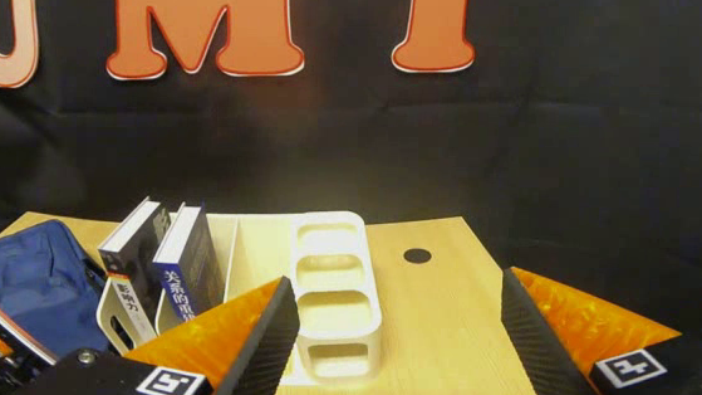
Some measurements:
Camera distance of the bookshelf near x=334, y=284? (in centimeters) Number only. 48.5
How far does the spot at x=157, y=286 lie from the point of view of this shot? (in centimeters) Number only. 48.0
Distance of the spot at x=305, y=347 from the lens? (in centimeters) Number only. 43.9
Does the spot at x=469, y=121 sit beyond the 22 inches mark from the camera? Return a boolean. true
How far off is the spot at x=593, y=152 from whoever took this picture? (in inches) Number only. 32.8
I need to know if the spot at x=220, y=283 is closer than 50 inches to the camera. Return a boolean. true
